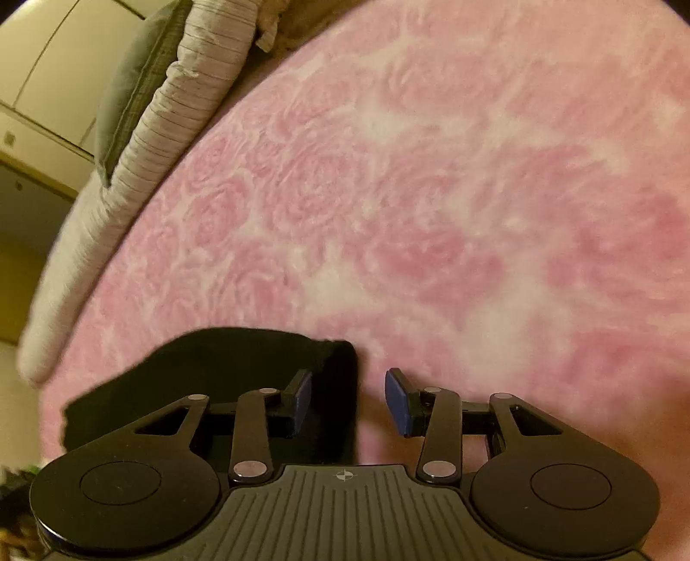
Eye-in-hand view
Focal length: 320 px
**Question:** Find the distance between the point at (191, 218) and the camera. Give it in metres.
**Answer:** 0.332 metres.

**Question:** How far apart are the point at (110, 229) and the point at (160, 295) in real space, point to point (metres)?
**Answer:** 0.335 metres.

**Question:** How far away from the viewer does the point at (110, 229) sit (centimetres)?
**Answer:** 49.7 centimetres.

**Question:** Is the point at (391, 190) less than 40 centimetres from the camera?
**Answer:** Yes.

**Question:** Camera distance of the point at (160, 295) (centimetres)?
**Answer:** 31.8 centimetres.

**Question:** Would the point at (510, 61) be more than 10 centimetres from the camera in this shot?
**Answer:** Yes.

